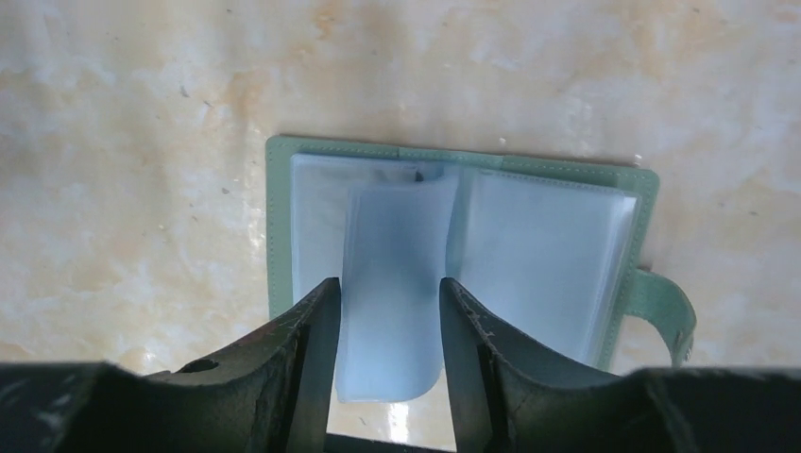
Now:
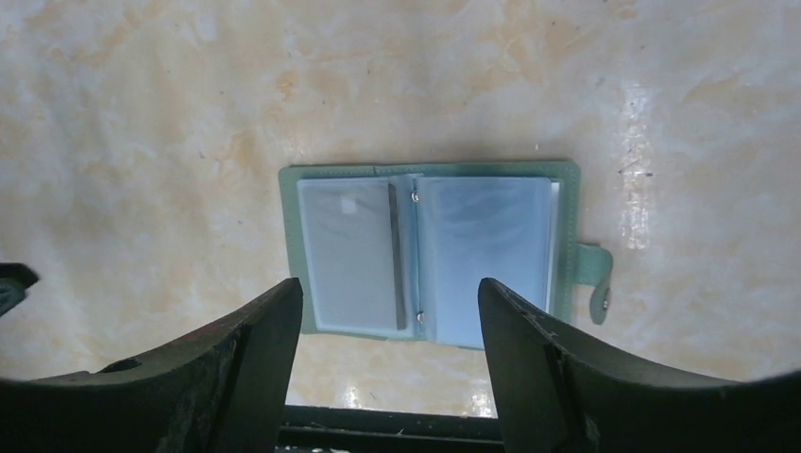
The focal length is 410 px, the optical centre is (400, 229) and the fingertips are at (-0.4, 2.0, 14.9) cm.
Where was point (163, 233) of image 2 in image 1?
[109, 189]
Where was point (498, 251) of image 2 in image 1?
[547, 269]
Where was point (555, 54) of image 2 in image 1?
[688, 49]
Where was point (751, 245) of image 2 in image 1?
out of view
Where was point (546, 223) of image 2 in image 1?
[612, 243]
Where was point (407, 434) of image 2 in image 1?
out of view
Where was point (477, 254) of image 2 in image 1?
[519, 269]
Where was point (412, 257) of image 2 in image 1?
[444, 266]
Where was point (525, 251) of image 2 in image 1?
[582, 274]
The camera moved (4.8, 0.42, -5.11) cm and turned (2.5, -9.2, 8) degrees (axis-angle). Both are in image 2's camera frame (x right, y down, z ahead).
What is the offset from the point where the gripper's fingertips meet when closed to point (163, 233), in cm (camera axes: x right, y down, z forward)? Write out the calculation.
Match in image 1: (109, 189)
Lens distortion: small
Without the rotation = (109, 189) rotated by (-2.5, 9.2, -8) degrees = (197, 243)
Parallax in x = 197 - 163 = 34 px
Pixels from centre = 197 - 400 = -203 px
Depth = (focal length · move right - pixels from centre · move ahead) / parallax = (410 · 4.8 - (-203) · (-5.11)) / 34 = (1968 - 1037.33) / 34 = 930.67 / 34 = 27.4 cm
Right of the camera ≈ -16.0 cm
Down from the camera ≈ 0.3 cm
Offset = (right, down, depth) - fingertips = (-16.0, 0.3, 27.4) - (-0.4, 2.0, 14.9) = (-15.6, -1.7, 12.5) cm
Between the fingers? no
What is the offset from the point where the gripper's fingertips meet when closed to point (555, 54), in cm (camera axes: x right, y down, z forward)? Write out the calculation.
Match in image 1: (688, 49)
Lens distortion: small
Without the rotation = (688, 49) rotated by (-2.5, 9.2, -8) degrees = (760, 0)
Parallax in x = 760 - 555 = 205 px
Pixels from centre = 760 - 400 = 360 px
Depth = (focal length · move right - pixels from centre · move ahead) / parallax = (410 · 4.8 - 360 · (-5.11)) / 205 = (1968 - (-1839.6)) / 205 = 3807.6 / 205 = 18.6 cm
Right of the camera = (x - centre x) · depth / focal length = (555 - 400) · 18.6 / 410 = 7.0 cm
Down from the camera = (y - centre y) · depth / focal length = (54 - 229) · 18.6 / 410 = -7.9 cm
Offset = (right, down, depth) - fingertips = (7.0, -7.9, 18.6) - (-0.4, 2.0, 14.9) = (7.4, -9.9, 3.7) cm
Between the fingers? no
